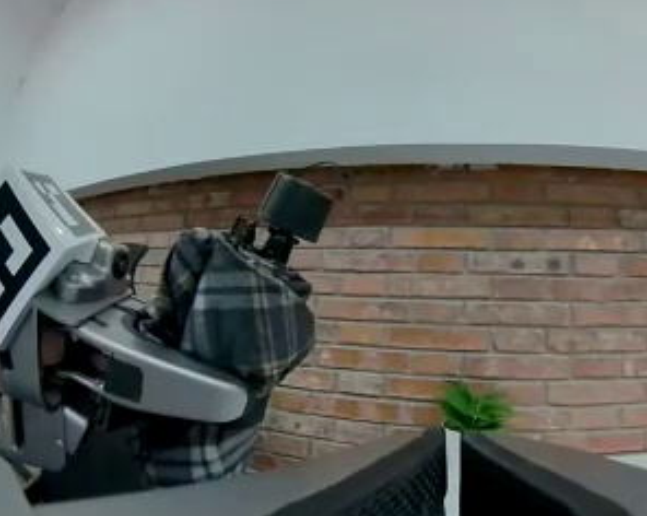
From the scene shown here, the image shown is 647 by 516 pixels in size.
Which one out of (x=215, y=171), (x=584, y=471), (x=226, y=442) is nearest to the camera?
(x=584, y=471)

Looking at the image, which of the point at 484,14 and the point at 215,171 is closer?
the point at 484,14

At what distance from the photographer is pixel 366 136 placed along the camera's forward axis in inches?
29.14

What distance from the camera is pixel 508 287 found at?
671mm

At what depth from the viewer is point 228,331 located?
0.609 ft

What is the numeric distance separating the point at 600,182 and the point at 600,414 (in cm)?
57.9

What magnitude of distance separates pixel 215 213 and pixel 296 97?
456mm

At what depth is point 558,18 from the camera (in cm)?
58.4

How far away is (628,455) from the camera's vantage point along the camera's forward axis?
0.47 m

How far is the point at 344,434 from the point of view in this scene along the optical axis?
31.07 inches

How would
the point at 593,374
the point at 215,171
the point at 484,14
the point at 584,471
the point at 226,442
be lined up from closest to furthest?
the point at 584,471
the point at 226,442
the point at 593,374
the point at 484,14
the point at 215,171

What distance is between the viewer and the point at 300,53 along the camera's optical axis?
34.63 inches

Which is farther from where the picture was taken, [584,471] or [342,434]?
[342,434]

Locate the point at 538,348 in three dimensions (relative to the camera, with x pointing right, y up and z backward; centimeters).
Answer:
(47.1, -21.2, -61.5)

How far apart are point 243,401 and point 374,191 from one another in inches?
29.51

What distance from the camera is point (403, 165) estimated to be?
0.84m

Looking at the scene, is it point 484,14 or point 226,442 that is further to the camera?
point 484,14

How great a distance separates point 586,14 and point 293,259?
104.0cm

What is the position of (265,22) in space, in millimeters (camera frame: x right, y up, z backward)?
(-229, 734, -976)

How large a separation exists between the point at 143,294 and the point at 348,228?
798mm

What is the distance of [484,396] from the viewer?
572 mm

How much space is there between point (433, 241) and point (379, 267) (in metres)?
0.15

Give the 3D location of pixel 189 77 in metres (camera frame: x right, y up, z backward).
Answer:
(-0.482, 0.590, -1.083)
